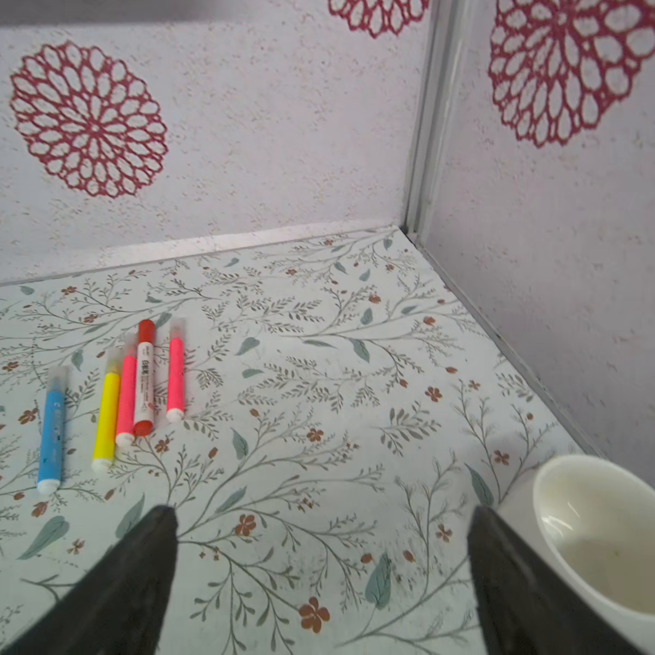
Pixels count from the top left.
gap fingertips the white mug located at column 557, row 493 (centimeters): 23.1
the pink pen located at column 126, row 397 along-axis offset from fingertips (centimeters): 22.4
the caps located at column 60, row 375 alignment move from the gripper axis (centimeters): 27.6 to the left; 13.8 down
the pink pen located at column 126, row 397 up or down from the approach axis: down
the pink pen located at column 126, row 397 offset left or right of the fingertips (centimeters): 18.6 to the left
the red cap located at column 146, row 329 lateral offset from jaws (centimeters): 19.9 to the left
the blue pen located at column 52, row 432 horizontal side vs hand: left
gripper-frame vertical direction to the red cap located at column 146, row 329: down
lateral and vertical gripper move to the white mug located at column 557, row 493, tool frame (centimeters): 16.1 to the right; 12.4 down
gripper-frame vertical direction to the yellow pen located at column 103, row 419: down
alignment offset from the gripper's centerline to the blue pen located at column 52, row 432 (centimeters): 24.1 to the left; 14.6 down
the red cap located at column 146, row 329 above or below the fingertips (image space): above
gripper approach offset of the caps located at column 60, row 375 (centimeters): 26.3
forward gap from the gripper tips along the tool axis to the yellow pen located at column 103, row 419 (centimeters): 20.2
